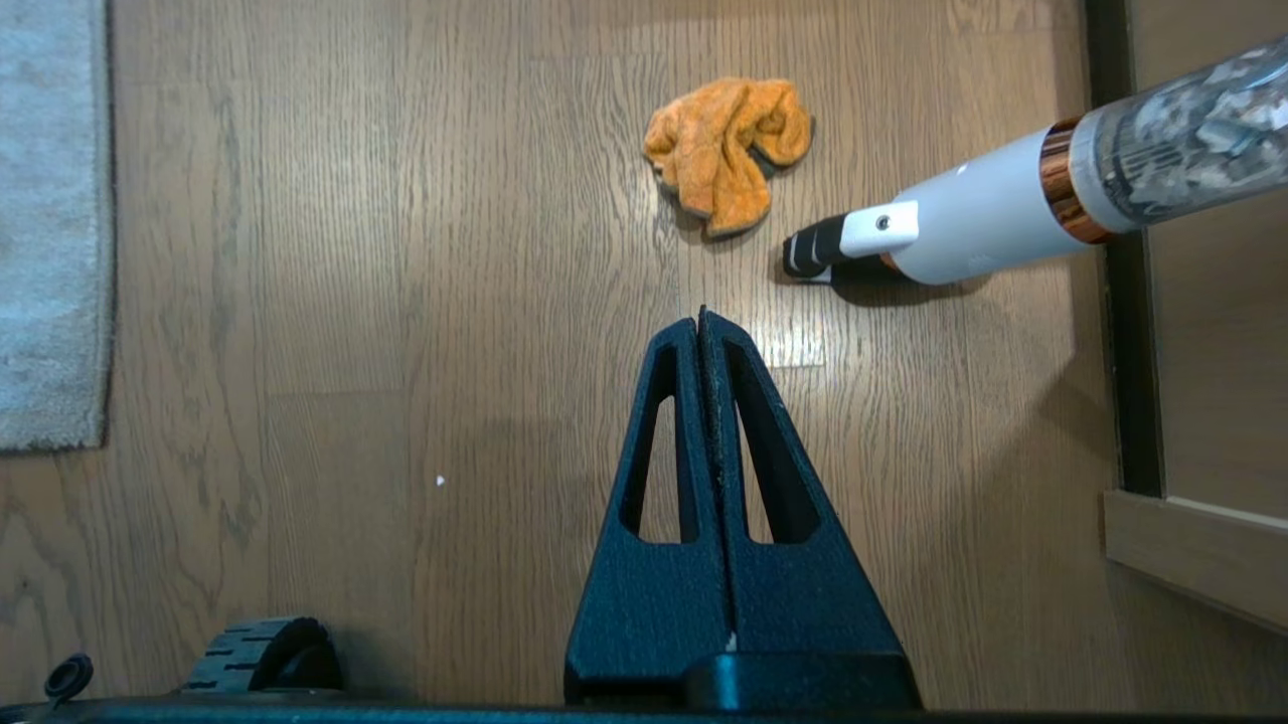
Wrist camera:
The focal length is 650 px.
the cloth width across:
13.1 centimetres
the cloth z-depth:
53.4 centimetres
